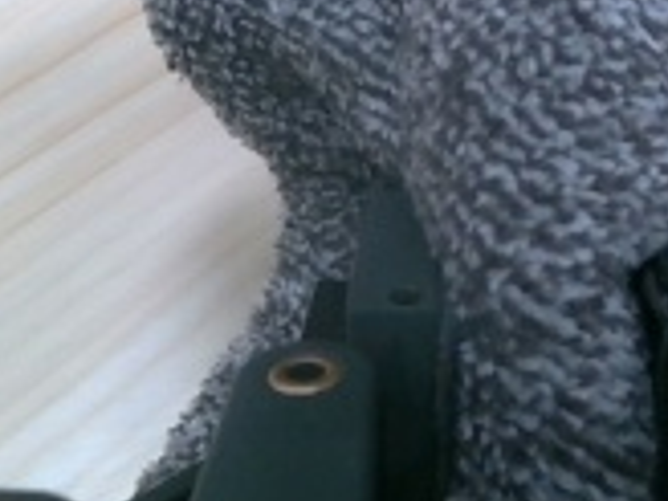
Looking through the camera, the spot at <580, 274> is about 7.4 cm away.
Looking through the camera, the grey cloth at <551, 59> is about 7.4 cm away.
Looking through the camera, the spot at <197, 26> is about 10.1 cm away.
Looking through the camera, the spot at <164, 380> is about 15.8 cm away.
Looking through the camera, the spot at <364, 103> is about 9.2 cm away.
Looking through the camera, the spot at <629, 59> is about 7.3 cm away.
